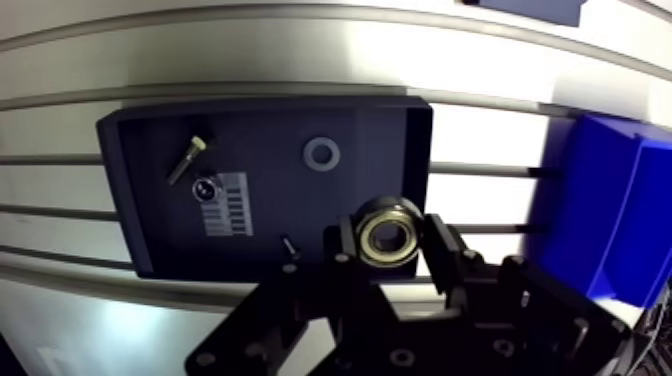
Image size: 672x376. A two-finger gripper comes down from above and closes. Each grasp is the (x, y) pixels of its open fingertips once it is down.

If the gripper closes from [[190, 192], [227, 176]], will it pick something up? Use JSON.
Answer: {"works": true}

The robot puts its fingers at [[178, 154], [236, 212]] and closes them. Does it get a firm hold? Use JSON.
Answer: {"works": false, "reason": "blocked"}

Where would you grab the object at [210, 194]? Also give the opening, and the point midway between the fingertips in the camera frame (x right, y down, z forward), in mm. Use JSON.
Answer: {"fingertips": [[193, 201], [225, 168]], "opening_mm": 36, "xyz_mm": [-77, -4, 255]}

